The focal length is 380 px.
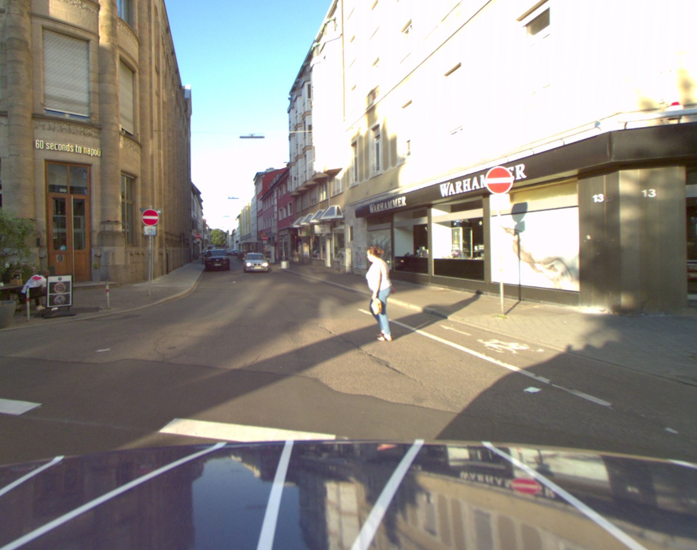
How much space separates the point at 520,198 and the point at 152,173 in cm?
1718

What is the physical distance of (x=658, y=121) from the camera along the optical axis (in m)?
8.20

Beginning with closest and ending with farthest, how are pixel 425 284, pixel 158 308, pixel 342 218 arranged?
1. pixel 158 308
2. pixel 425 284
3. pixel 342 218

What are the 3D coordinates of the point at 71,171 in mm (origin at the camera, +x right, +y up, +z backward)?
(-12365, 4580, -15099)

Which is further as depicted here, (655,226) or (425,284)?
(425,284)

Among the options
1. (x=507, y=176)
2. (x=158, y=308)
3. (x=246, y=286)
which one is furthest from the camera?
(x=246, y=286)

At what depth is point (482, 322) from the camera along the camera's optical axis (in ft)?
30.8

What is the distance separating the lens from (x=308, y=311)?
10.7m

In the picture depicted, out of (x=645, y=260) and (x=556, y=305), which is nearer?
(x=645, y=260)

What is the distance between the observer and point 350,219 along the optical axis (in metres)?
23.5

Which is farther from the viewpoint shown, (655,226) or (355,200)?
(355,200)

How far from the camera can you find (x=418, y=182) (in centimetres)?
1560

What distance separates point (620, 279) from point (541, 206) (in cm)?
246

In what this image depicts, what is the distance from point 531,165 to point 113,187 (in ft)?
51.5

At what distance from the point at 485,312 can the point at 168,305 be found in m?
9.68

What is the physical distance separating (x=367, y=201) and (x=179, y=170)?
24800 millimetres

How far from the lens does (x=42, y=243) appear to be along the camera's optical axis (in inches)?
536

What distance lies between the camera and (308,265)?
31000 millimetres

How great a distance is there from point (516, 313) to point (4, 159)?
60.5 feet

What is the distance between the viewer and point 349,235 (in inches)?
931

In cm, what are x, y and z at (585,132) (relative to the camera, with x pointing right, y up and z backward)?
(500, 312, -903)

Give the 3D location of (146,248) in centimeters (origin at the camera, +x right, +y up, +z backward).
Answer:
(-1063, 137, -1857)

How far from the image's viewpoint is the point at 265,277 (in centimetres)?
2258
